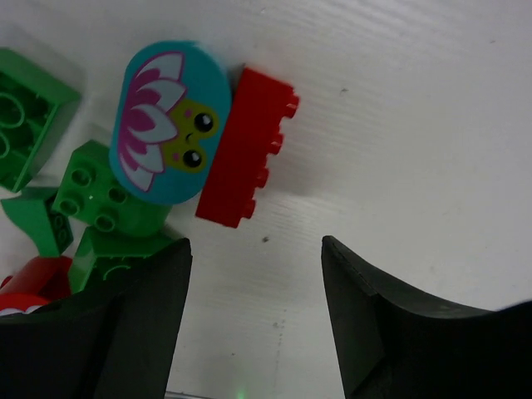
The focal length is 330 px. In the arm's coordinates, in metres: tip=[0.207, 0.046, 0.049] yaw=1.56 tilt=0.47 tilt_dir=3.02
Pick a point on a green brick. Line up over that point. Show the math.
Green brick: at (37, 103)
Where the gripper would land: (255, 216)
Gap right in the image ≈ -0.087 m
Gap up in the image ≈ 0.063 m
Image right, in the arm's axes = (cos(yaw), sin(yaw)) = (cos(1.56), sin(1.56)) = (0.011, 1.000)
Image up, in the arm's axes = (-sin(yaw), cos(yaw)) = (-1.000, 0.011)
Move = gap right × image right + gap up × image up = -0.087 × (0.011, 1.000) + 0.063 × (-1.000, 0.011) = (-0.064, -0.086) m
New position = tip + move = (0.207, 0.046) + (-0.064, -0.086) = (0.143, -0.040) m
Length of the move = √((-0.064)² + (-0.086)²) = 0.107 m
Already lined up (within 0.02 m)? 0.107 ≥ 0.02, so no
